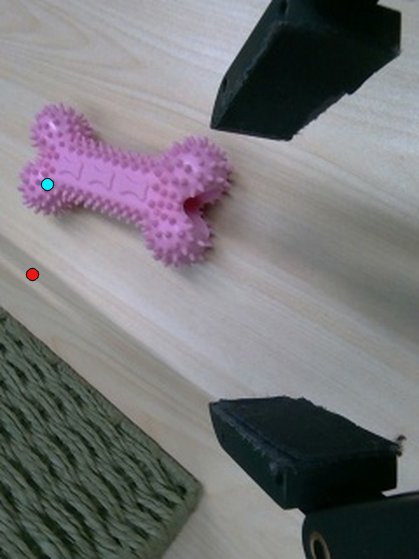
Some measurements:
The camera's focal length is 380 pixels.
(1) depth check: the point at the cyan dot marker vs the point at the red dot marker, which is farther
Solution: point at the red dot marker
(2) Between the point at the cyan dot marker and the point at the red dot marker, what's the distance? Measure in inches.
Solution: 2.8
